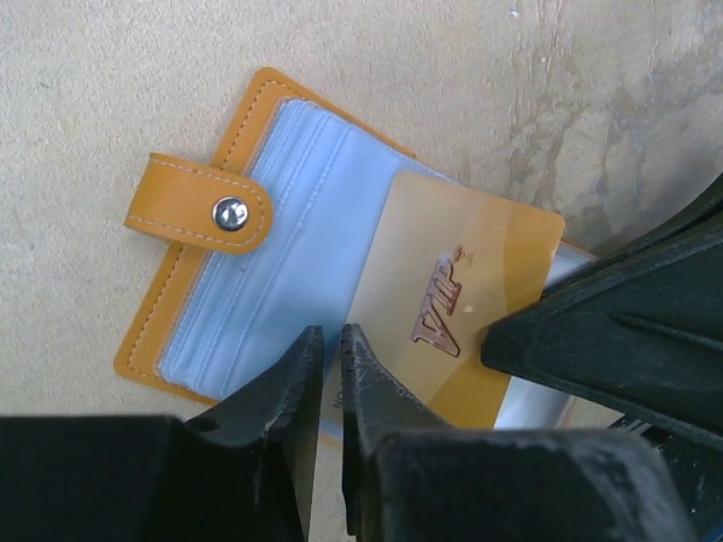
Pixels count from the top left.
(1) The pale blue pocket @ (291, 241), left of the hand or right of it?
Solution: left
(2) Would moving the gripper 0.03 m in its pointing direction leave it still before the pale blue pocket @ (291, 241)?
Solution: no
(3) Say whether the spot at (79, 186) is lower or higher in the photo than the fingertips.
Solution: higher
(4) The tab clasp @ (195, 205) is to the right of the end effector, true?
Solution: no
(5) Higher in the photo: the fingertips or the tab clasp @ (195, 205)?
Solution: the tab clasp @ (195, 205)
